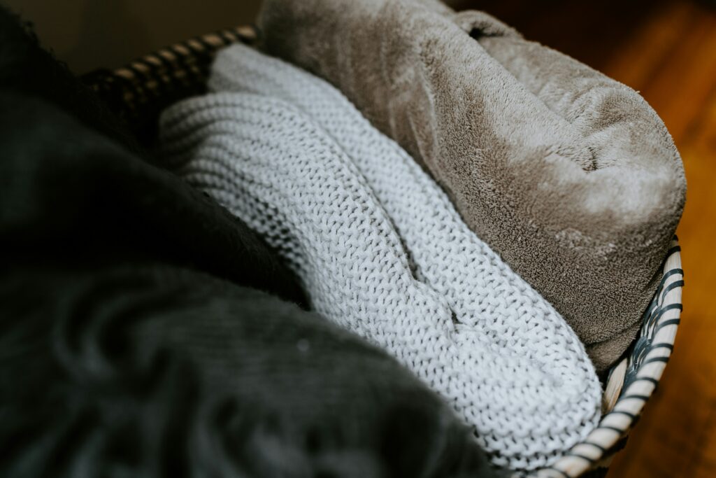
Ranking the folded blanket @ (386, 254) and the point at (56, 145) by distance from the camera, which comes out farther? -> folded blanket @ (386, 254)
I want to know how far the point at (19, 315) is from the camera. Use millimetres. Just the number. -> 345
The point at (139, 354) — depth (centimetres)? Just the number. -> 33.8
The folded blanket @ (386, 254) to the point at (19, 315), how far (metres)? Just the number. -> 0.227
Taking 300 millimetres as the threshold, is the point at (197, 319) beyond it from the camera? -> yes
